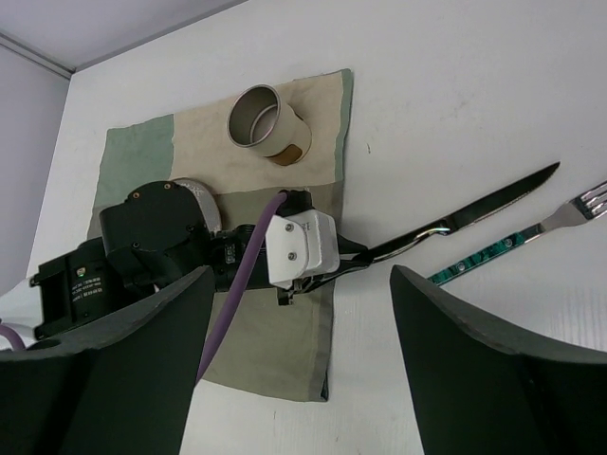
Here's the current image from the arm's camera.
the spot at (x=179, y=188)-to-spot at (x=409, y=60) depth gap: 167 millimeters
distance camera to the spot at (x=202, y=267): 139 millimeters
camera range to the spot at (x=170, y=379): 102 millimeters
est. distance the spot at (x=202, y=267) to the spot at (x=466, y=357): 95 millimeters
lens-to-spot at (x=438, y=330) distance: 98 millimeters
